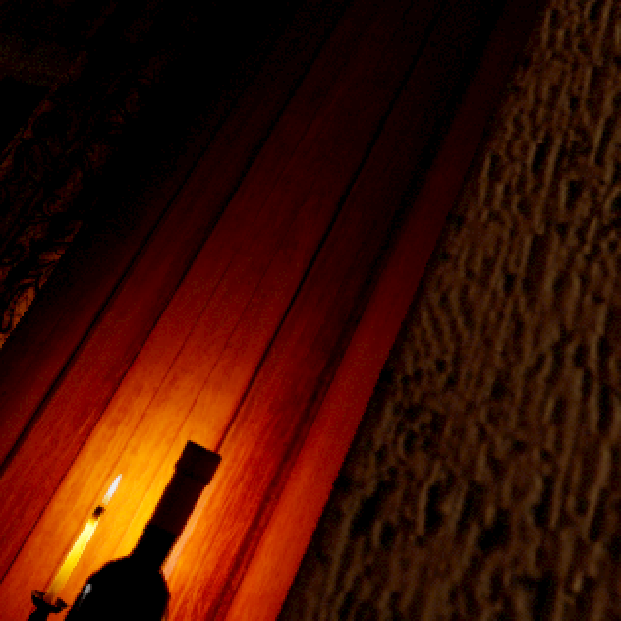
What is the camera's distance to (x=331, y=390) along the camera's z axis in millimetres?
1267

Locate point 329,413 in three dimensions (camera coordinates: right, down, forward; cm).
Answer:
(4, 19, 125)

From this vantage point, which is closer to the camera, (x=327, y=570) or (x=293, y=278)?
(x=327, y=570)

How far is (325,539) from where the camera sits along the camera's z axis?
0.47 metres

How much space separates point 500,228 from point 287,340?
0.85 m

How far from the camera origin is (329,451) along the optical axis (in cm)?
122

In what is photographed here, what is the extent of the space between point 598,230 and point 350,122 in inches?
45.2

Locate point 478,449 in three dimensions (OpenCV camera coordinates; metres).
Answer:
(0.12, 0.10, 0.46)

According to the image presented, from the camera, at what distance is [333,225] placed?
1440 mm

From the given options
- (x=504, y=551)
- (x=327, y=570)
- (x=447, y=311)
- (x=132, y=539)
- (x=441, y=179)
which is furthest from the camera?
(x=441, y=179)

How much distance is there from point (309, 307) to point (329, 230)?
20 cm

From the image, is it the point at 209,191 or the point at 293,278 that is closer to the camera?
the point at 293,278

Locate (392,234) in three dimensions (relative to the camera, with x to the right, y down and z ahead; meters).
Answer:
(0.18, -0.17, 1.38)

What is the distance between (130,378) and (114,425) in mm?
104

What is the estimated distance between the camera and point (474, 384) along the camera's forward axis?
48cm

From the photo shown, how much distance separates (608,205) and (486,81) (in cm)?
110

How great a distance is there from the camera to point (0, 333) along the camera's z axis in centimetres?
145

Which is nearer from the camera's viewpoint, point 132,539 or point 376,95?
point 132,539

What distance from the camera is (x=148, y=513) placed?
1.28 meters

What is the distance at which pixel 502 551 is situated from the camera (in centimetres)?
43

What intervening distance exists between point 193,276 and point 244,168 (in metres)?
0.32

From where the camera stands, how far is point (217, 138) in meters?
1.69

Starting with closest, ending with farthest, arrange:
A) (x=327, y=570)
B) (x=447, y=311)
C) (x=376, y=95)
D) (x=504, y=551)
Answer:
1. (x=504, y=551)
2. (x=327, y=570)
3. (x=447, y=311)
4. (x=376, y=95)
